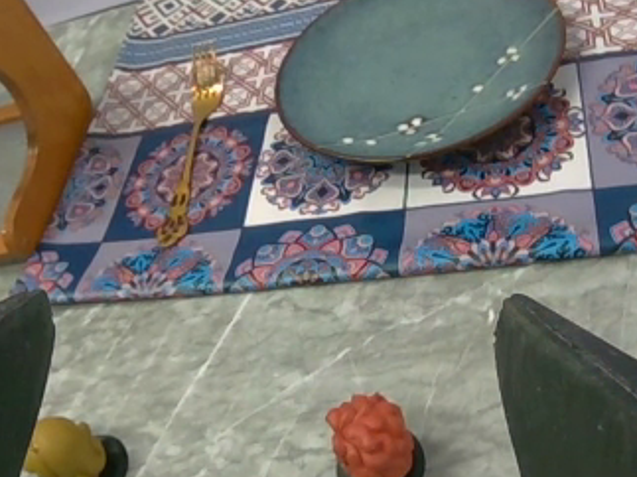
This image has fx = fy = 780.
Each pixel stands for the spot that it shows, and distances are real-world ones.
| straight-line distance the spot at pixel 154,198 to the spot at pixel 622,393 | 53.1 centimeters |
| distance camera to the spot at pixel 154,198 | 59.7 centimeters |
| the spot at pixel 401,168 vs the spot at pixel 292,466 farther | the spot at pixel 401,168 |
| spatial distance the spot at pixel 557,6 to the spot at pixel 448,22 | 8.7 centimeters |
